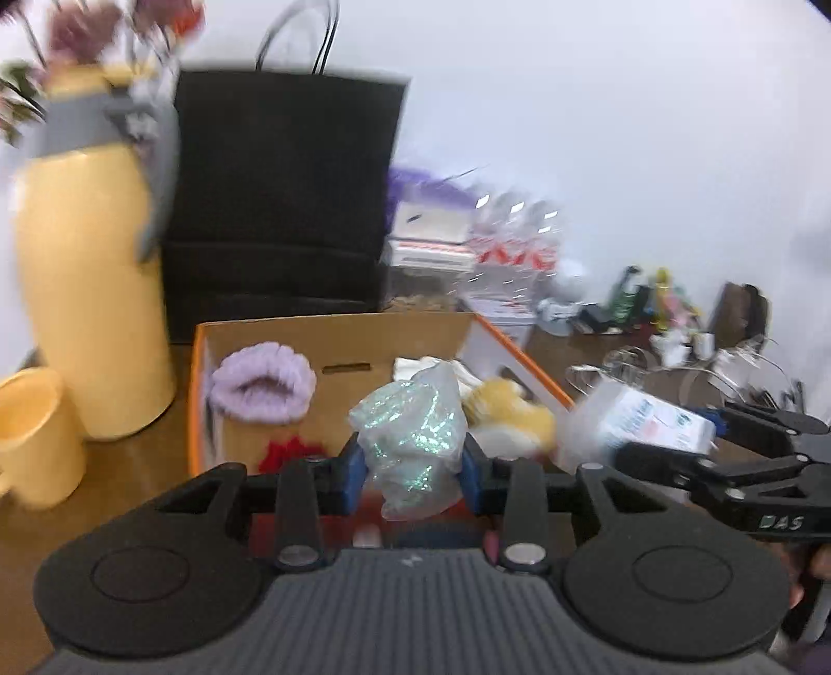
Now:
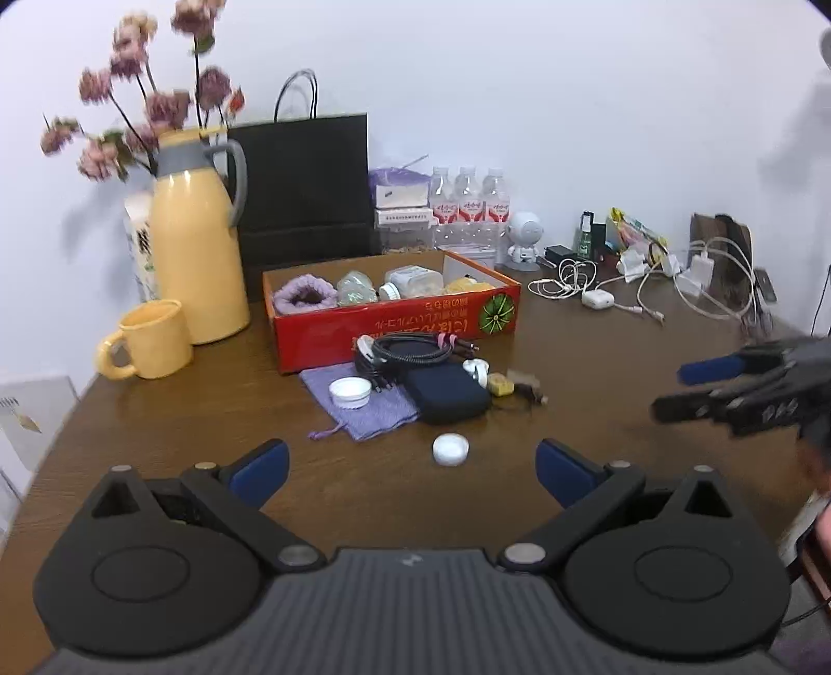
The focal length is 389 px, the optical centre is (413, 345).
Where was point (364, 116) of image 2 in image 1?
[400, 85]
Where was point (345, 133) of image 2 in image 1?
[364, 107]
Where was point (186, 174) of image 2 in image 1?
[77, 156]
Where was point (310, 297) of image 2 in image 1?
[270, 384]
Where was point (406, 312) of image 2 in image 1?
hidden
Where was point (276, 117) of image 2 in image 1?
[260, 61]
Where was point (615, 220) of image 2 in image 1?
[659, 284]
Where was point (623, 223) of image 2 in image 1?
[666, 288]
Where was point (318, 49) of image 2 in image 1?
out of view
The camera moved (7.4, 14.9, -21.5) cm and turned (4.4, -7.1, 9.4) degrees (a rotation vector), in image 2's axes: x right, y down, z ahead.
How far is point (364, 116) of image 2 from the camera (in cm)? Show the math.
Same point in image 1: (400, 85)
Lens distortion: too large to triangulate
Estimated depth ≈ 57.0 cm
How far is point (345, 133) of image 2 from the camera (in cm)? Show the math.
Same point in image 1: (364, 107)
Lens distortion: too large to triangulate
Estimated depth ≈ 58.0 cm
